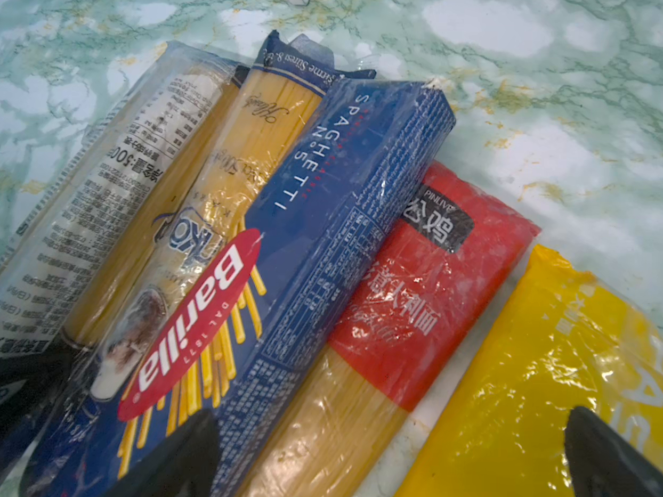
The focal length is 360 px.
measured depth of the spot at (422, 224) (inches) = 6
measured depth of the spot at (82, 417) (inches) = 8
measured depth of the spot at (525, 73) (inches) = 8
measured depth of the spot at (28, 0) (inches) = 16
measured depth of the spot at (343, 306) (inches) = 6
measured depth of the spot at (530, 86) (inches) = 7
